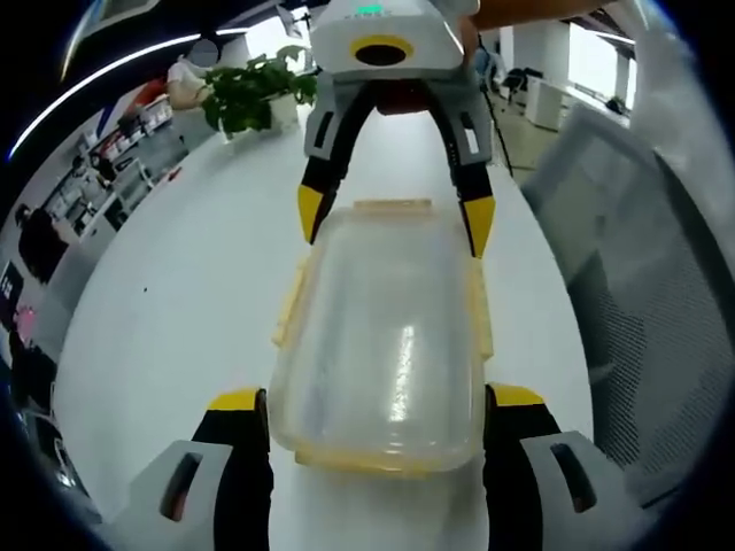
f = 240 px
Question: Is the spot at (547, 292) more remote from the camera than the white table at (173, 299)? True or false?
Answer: false

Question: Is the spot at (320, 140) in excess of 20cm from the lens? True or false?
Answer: false

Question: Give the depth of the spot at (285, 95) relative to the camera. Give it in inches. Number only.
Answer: 19.6

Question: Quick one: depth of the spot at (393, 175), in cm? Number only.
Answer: 34.6

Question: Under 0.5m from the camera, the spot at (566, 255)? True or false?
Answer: true

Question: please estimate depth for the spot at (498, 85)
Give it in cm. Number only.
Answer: 283.3

